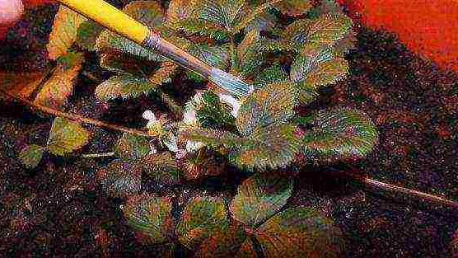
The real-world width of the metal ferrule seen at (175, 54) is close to 4 millimeters.
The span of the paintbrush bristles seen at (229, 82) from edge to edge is 5 millimeters.
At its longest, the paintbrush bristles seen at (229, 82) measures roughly 14 millimeters.
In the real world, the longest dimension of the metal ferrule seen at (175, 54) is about 23 millimeters.
